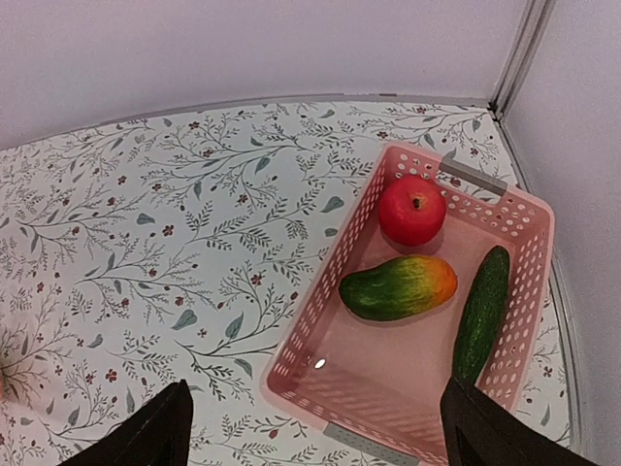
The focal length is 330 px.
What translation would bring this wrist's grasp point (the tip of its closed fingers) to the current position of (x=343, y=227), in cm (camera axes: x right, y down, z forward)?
(2.8, -5.6, 20.9)

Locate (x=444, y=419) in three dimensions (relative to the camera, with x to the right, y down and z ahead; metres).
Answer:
(0.043, 0.061, 0.089)

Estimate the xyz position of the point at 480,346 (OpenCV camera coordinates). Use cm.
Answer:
(16.8, 11.4, 28.7)

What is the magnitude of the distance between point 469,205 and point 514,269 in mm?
97

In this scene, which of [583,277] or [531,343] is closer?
[531,343]

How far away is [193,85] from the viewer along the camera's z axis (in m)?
0.503

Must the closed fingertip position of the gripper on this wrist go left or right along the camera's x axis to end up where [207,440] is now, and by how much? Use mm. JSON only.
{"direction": "left", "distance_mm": 110}

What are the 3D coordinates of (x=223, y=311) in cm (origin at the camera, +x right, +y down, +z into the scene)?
(-9.8, 8.9, 35.4)

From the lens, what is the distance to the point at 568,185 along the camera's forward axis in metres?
0.370

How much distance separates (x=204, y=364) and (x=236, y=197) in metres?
0.214

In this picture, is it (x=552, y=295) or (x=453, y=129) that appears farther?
(x=453, y=129)

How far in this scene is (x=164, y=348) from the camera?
0.335 m

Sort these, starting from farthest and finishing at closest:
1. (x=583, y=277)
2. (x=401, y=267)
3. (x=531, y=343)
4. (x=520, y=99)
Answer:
(x=520, y=99) → (x=583, y=277) → (x=401, y=267) → (x=531, y=343)

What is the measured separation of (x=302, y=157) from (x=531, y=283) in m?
0.330

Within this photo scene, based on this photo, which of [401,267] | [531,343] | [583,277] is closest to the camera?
[531,343]

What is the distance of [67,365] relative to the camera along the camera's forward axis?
1.055 feet

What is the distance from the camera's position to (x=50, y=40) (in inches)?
14.51

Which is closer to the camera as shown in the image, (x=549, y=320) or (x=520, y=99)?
(x=549, y=320)

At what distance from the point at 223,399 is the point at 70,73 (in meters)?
0.585

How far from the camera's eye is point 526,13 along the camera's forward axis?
1.170 ft

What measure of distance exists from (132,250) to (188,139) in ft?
0.649

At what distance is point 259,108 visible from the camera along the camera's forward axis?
507 mm

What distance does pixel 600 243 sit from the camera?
0.306m

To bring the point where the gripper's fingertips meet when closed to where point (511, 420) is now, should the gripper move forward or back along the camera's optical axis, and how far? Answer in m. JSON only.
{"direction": "back", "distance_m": 0.032}

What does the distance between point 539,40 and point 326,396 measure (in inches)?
22.93

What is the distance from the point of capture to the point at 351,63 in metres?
0.479

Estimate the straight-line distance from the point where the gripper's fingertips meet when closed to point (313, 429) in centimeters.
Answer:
24.6
